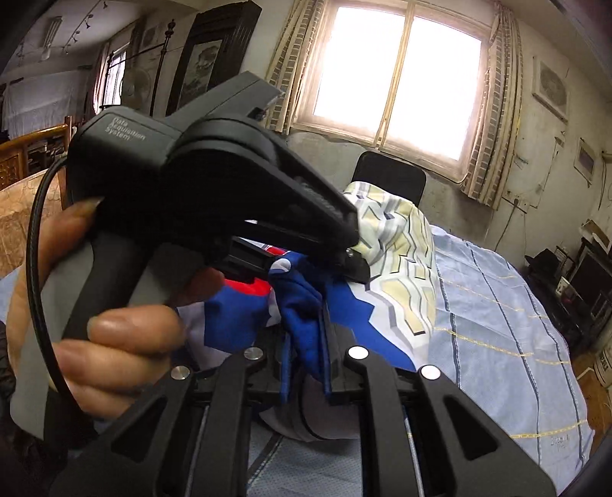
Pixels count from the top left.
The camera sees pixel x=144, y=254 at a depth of 79 mm.
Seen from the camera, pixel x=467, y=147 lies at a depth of 1057 mm.
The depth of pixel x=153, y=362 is 72 mm.
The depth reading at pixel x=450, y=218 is 1244 mm.
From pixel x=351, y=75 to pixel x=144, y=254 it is 1635 mm.
